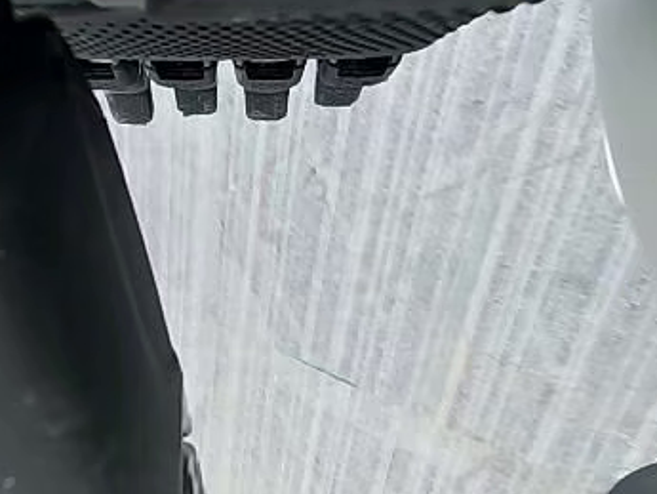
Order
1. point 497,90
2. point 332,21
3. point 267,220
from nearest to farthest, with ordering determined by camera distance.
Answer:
1. point 332,21
2. point 497,90
3. point 267,220

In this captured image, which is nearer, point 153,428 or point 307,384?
point 153,428

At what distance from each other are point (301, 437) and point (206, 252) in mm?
365

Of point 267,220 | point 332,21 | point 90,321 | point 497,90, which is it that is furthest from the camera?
point 267,220

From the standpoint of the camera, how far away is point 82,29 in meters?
0.065

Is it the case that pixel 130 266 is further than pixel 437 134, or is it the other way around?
pixel 437 134

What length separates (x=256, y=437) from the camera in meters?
1.090

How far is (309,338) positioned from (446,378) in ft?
0.751

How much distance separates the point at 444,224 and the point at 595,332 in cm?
20.3

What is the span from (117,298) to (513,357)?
76.1 cm

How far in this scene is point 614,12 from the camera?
11.0 cm

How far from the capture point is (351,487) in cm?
98.3

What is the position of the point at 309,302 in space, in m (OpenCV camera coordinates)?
(-0.033, 0.089, 0.928)

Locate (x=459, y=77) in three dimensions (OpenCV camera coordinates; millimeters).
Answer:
(148, -196, 688)

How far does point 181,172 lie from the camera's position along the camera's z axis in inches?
38.74

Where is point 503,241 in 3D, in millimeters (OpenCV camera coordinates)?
(204, -7, 725)

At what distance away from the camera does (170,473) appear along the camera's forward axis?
6.6 cm

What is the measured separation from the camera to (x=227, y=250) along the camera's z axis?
0.992 metres

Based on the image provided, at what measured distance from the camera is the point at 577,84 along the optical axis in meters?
0.619

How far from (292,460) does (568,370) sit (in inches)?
20.79

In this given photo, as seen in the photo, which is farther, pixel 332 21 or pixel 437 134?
pixel 437 134

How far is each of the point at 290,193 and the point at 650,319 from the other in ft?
1.552

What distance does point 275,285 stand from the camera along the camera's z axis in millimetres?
957
